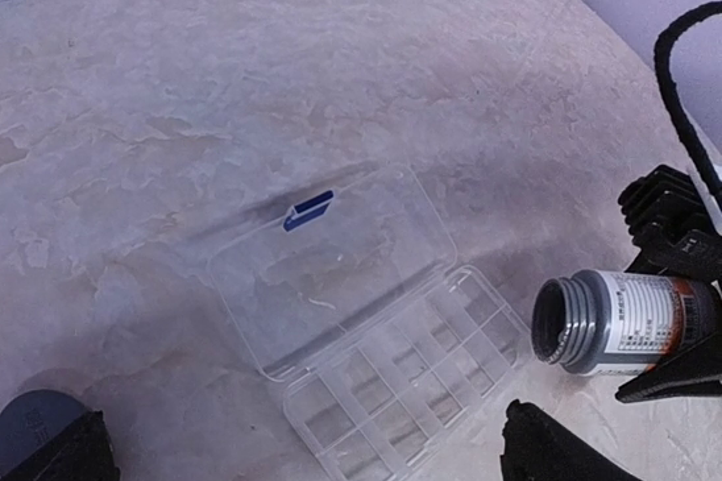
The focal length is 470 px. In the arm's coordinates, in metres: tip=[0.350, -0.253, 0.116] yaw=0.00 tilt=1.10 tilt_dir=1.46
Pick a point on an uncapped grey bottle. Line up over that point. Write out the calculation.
Uncapped grey bottle: at (618, 324)
Going straight down, the gripper lands at: (254, 471)
Error right in the image ≈ 0.149 m
Error up in the image ≈ 0.041 m
Image right, in the arm's axes = (cos(yaw), sin(yaw)) = (cos(0.00), sin(0.00)) = (1.000, 0.000)
Image up, in the arm's axes = (-sin(yaw), cos(yaw)) = (0.000, 1.000)
Move = error right × image right + error up × image up = 0.149 × (1.000, 0.000) + 0.041 × (0.000, 1.000) = (0.149, 0.041) m
Goal = tip + move = (0.350, -0.253) + (0.149, 0.041) = (0.499, -0.212) m
Length of the move = √(0.149² + 0.041²) = 0.155 m
Lined up before the move (within 0.02 m)? 0.155 ≥ 0.02, so no
